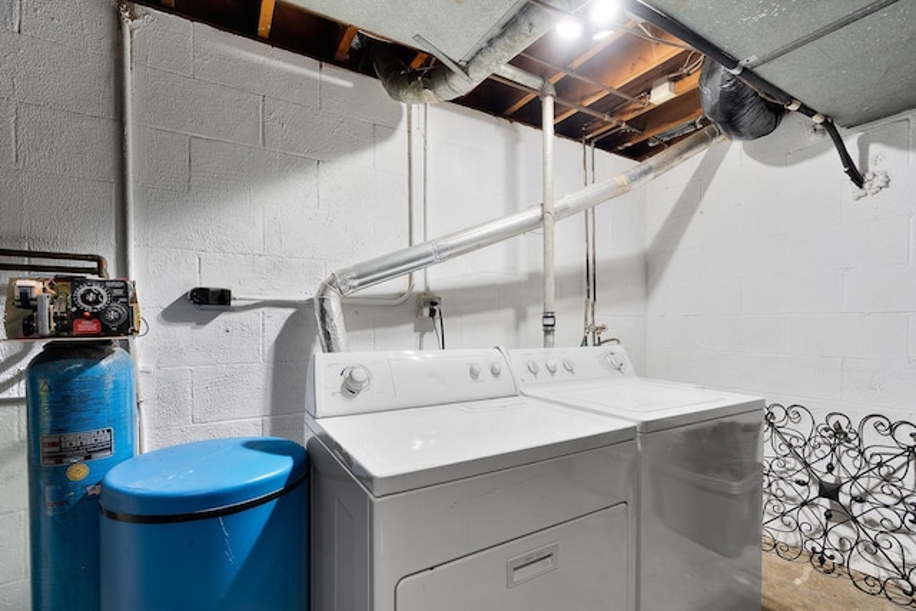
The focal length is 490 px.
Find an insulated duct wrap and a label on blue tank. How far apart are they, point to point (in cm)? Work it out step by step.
Insulated duct wrap: pixel (736, 105), depth ≈ 192.7 cm
Label on blue tank: pixel (78, 447), depth ≈ 121.3 cm
Difference in the image plane ≈ 232.0 cm
Depth difference = 192.7 - 121.3 = 71.4 cm
Straight-line distance = √(difference in the image plane² + depth difference²) = √(232.0² + 71.4²) = 242.7 cm
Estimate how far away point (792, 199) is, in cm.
218.3
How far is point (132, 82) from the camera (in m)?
1.54
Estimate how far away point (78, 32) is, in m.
1.49
